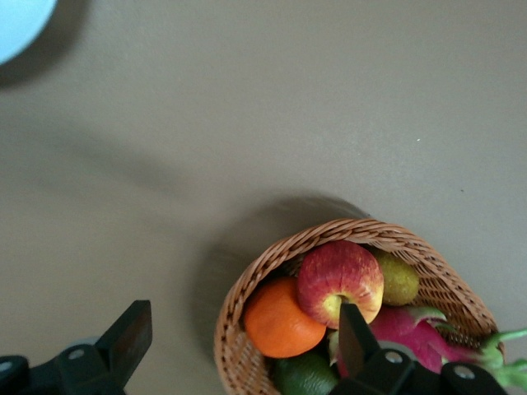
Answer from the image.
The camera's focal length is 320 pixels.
> Forward distance along the gripper's pointing direction, fingertips to the basket at column 242, row 366?
14.2 cm.
> Estimate the sideways and vertical offset of the blue plate at column 25, row 18 from the gripper's line of sight.
Left: 17.3 cm and up: 19.3 cm.
> Is moving up or moving down in the wrist cam view what aims the gripper at the basket at column 242, row 366?
Down.
> Tool tip moves 4.5 cm along its heading. Still short of the apple at column 339, row 271 afterwards? Return a boolean.
True
> How far into the scene is the blue plate at column 25, row 18, counting from the camera?
24.1 cm.
